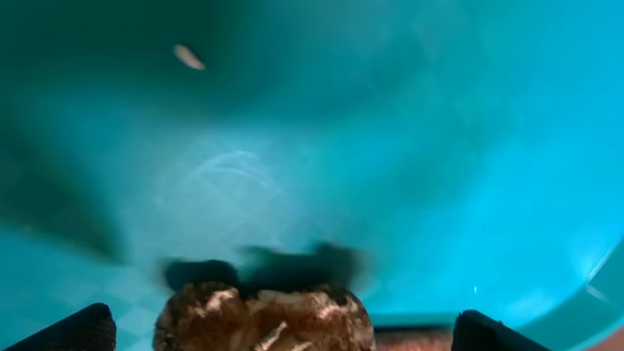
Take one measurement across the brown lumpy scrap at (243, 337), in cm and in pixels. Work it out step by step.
Physical size ≈ 6.9 cm
Opposite edges: (154, 337), (373, 337)
Size in the image = 373 - 154 = 219 px
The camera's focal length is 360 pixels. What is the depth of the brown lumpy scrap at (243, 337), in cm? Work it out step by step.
Distance from the camera = focal length * physical size / size in the image = 360 * 6.9 / 219 = 11.3 cm
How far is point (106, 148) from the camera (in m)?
0.087
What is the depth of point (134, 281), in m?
0.112
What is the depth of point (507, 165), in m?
0.111
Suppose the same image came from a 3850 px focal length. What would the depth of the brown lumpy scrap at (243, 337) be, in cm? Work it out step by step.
Distance from the camera = focal length * physical size / size in the image = 3850 * 6.9 / 219 = 121.3 cm
